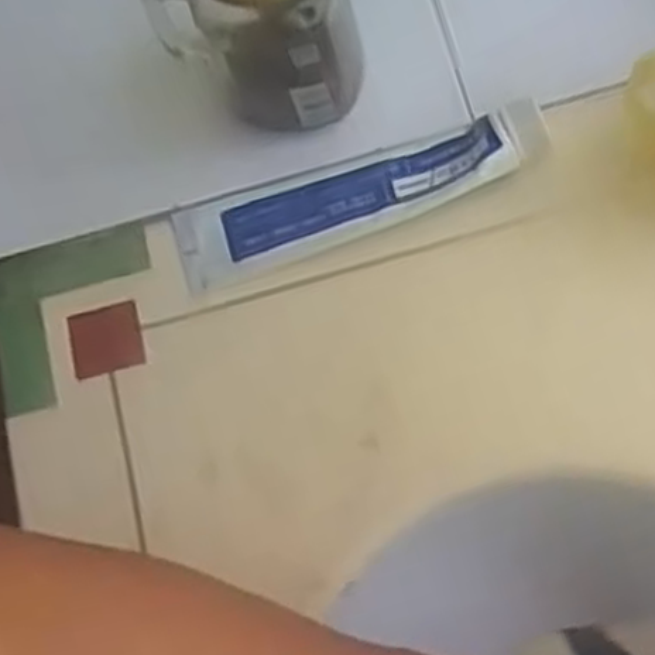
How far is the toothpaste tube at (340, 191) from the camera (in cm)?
61.0
